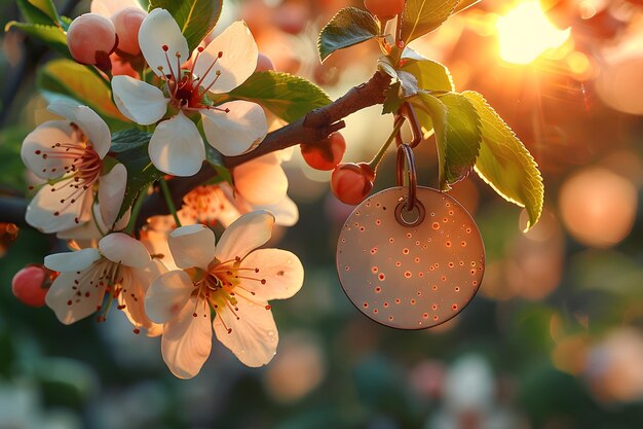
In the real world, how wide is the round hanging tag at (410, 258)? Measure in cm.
3.1

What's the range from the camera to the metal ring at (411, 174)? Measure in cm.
26.1

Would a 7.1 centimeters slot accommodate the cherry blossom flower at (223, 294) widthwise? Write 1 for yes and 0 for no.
1

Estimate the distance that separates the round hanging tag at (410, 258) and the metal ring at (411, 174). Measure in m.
0.019

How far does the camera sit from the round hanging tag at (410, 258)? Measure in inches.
10.5

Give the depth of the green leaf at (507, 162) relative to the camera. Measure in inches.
10.4

